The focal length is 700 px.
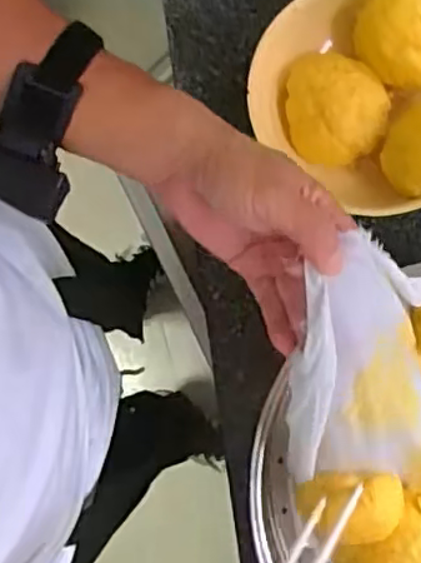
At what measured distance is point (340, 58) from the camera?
1.946 ft

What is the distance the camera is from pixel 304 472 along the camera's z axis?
50.4 centimetres

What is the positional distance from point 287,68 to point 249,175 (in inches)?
10.09

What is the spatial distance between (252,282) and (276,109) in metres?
0.227

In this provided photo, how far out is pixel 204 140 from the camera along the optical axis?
39.1cm

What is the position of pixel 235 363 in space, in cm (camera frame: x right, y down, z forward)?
(2.5, 7.2, 65.2)

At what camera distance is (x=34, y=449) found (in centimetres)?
38.1

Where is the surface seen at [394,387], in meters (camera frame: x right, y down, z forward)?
(0.117, 0.066, 0.445)

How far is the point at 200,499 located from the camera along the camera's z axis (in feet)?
4.472

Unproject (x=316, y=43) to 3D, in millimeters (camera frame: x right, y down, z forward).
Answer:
(94, -214, 597)

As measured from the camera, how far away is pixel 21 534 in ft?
1.234

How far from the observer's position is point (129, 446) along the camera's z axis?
1.296 metres

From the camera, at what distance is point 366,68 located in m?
0.588

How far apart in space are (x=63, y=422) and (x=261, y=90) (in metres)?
0.330

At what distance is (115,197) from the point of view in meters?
1.353
